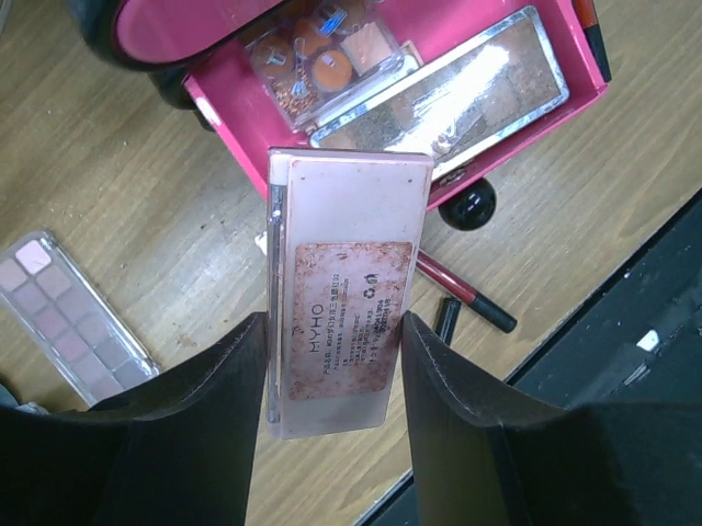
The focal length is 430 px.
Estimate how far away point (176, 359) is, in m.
0.31
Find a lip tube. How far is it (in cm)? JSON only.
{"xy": [466, 296], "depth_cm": 30.4}
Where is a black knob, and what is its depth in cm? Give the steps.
Location: (470, 206)
Edges: (447, 225), (495, 193)
Size in the image = √((495 - 447)² + (225 - 193)²) = 58 px
Real size ≈ 2.9 cm
Depth = focal length · real size / size in the image = 430 · 2.9 / 58 = 21.5 cm
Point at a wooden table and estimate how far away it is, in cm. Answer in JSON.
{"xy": [165, 197], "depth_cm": 29.7}
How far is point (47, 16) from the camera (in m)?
0.28
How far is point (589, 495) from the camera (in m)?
0.03
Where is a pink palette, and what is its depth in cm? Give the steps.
Location: (349, 252)
Edges: (268, 292), (408, 298)
Size in the image = √((408 - 268)² + (298 - 292)²) = 140 px
Real size ≈ 4.4 cm
Depth = focal length · real size / size in the image = 430 · 4.4 / 140 = 13.5 cm
